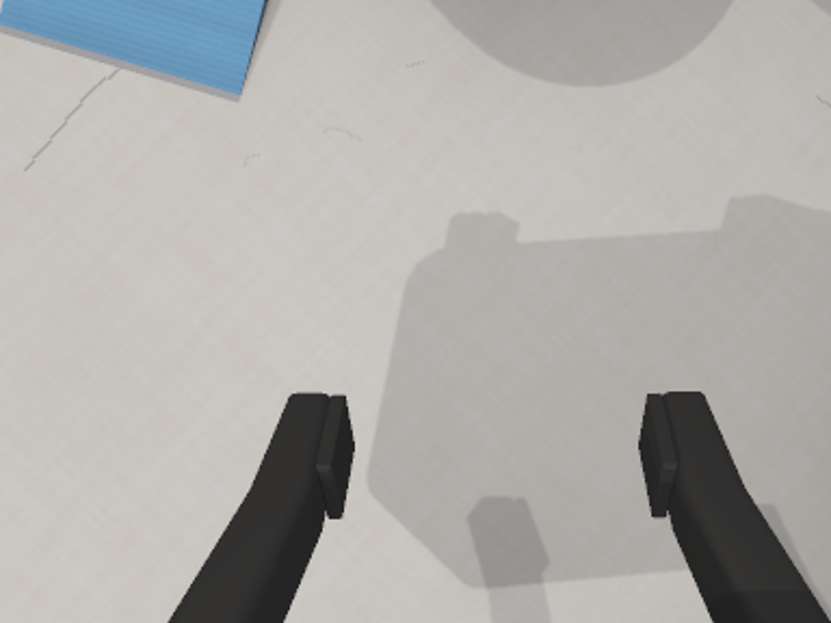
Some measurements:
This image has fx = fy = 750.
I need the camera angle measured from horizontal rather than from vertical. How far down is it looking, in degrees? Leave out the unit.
87
